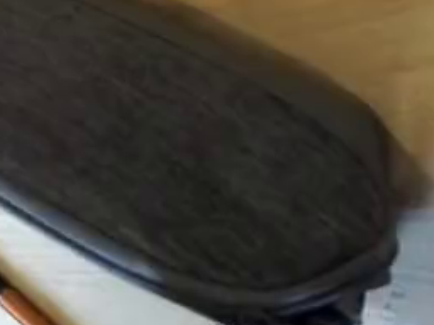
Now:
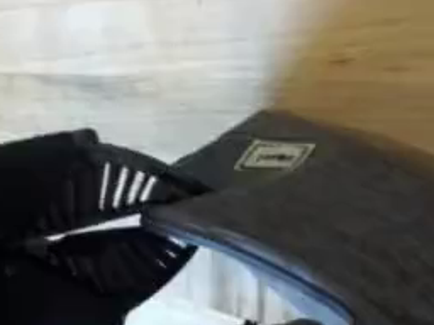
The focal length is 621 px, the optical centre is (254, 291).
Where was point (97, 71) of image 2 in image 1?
out of view
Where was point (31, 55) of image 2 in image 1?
out of view
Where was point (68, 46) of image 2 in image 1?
out of view
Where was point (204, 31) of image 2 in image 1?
out of view
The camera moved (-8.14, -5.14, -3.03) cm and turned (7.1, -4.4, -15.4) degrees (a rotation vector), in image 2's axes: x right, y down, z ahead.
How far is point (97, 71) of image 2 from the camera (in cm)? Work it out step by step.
In image 1: out of view, so can't triangulate
Depth ≈ 42.6 cm
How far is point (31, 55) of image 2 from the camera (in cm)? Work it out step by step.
In image 1: out of view, so can't triangulate
Depth ≈ 47.3 cm
